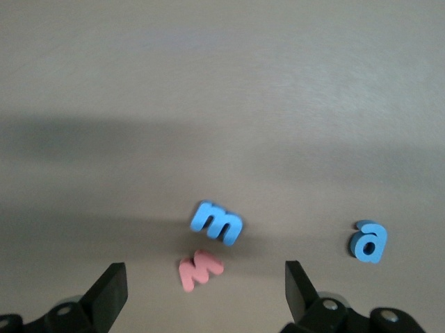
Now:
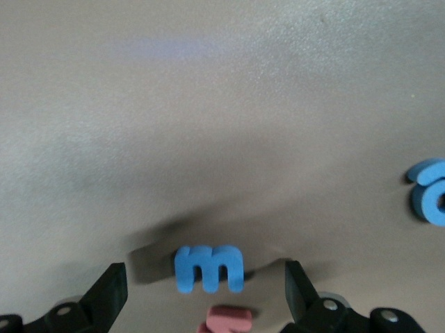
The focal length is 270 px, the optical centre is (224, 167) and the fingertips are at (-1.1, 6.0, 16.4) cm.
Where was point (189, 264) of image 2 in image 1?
[208, 213]
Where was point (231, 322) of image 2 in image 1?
[210, 264]
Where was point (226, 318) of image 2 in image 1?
[209, 259]
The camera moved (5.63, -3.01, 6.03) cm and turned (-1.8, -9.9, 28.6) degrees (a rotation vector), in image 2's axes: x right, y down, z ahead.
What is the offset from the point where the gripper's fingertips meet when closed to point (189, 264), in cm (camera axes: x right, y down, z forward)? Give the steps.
Match in image 1: (208, 213)
Lens distortion: small
Corrected for the turn = (208, 213) rotated by (1.8, 9.9, -28.6) degrees = (275, 196)
Disparity in x = 275 - 189 = 86 px
Pixels from centre = 275 - 224 = 51 px
Depth = (focal length * move right - pixels from centre * move ahead) / disparity = (270 * 5.63 - 51 * 6.03) / 86 = (1520.1 - 307.53) / 86 = 1212.57 / 86 = 14.1 cm
Right of the camera = (x - centre x) * depth / focal length = (189 - 224) * 14.1 / 270 = -1.8 cm
Down from the camera = (y - centre y) * depth / focal length = (264 - 167) * 14.1 / 270 = 5.1 cm
Offset = (right, down, depth) - fingertips = (-1.8, 5.1, 14.1) - (-1.1, 6.0, 16.4) = (-0.7, -0.9, -2.3) cm
Between the fingers? maybe
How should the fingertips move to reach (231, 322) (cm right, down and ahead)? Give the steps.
Match in image 1: (210, 264)
Lens distortion: small
Corrected for the turn = (210, 264) rotated by (1.8, 9.9, -28.6) degrees = (302, 240)
Disparity in y = 240 - 322 = -82 px
Pixels from centre = 240 - 167 = 73 px
Depth = (focal length * move down - pixels from centre * move ahead) / disparity = (270 * (-3.01) - 73 * 6.03) / (-82) = (-812.7 - 440.19) / (-82) = -1252.89 / (-82) = 15.3 cm
Right of the camera ~ 0.4 cm
Down from the camera ~ 9.0 cm
Offset = (right, down, depth) - fingertips = (0.4, 9.0, 15.3) - (-1.1, 6.0, 16.4) = (1.5, 3.0, -1.1) cm
Between the fingers? no
